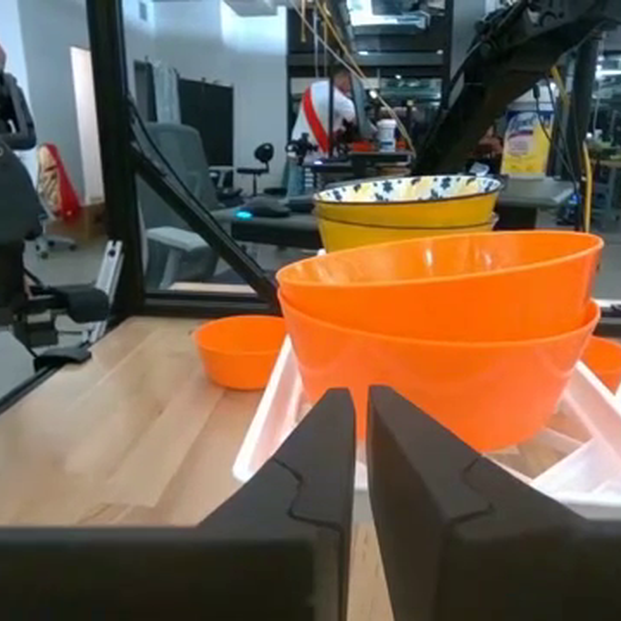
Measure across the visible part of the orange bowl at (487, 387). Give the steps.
True size ≈ 8.7 cm
Opposite edges: (300, 370), (567, 377)
Size in pixels = sqrt((567 - 300)^2 + (377 - 370)^2) = 267 px
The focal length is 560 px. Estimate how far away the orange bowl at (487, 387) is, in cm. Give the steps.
Distance from the camera = focal length * true size / size in pixels = 560 * 8.7 / 267 = 18.2 cm
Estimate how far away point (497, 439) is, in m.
0.18
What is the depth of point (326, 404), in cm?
9.4
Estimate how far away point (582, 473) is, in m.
0.19
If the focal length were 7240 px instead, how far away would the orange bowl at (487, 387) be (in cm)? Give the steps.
Distance from the camera = focal length * true size / size in pixels = 7240 * 8.7 / 267 = 235.9 cm
